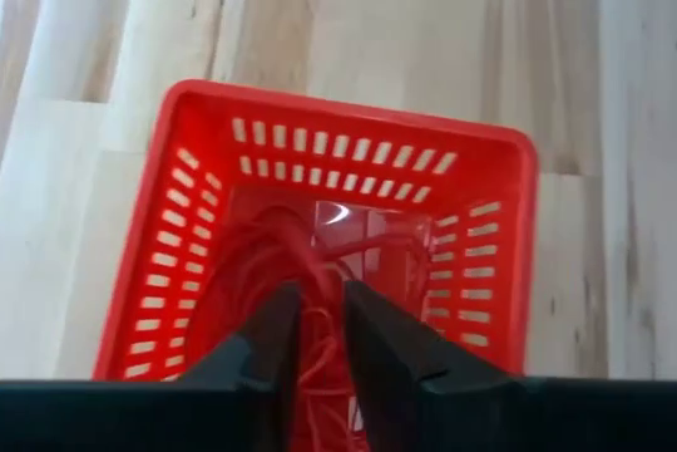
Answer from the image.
Would the red basket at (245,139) remain out ahead of the end effector after it moves 10 centimetres forward?
No
hmm, the red basket... left of my hand or right?
Left, that's it.
